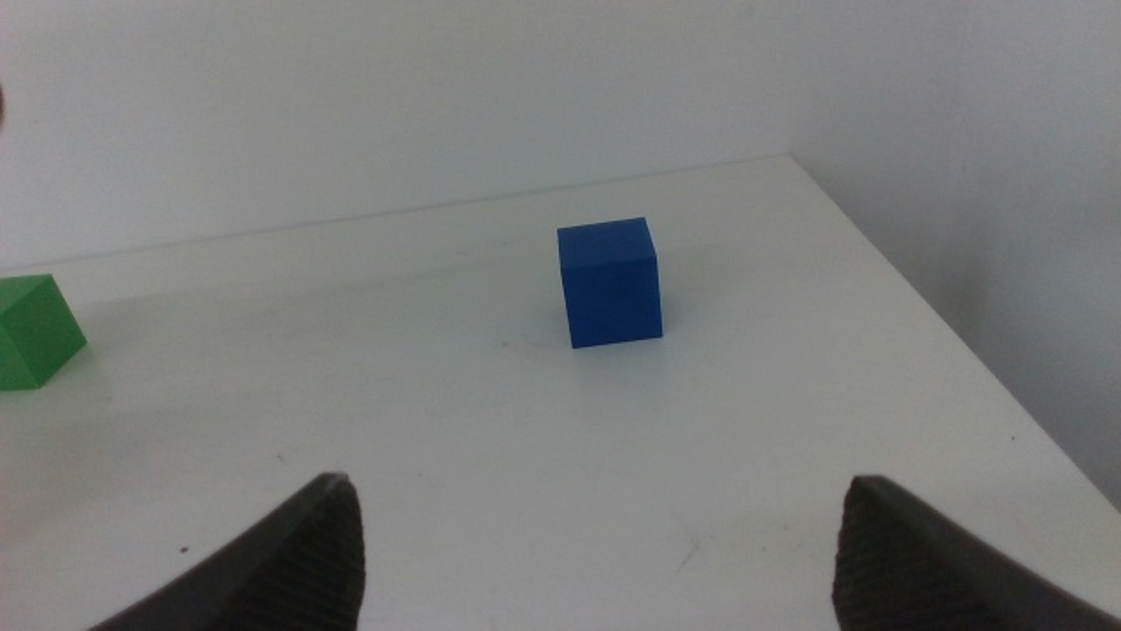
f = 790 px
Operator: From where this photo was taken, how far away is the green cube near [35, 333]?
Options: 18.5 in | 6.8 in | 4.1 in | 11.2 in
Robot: 18.5 in
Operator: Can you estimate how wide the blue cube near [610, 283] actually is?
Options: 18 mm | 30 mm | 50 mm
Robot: 50 mm
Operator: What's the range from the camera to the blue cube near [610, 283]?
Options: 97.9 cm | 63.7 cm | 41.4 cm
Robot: 41.4 cm
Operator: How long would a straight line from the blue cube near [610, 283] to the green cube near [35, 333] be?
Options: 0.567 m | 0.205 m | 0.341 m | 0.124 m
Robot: 0.341 m
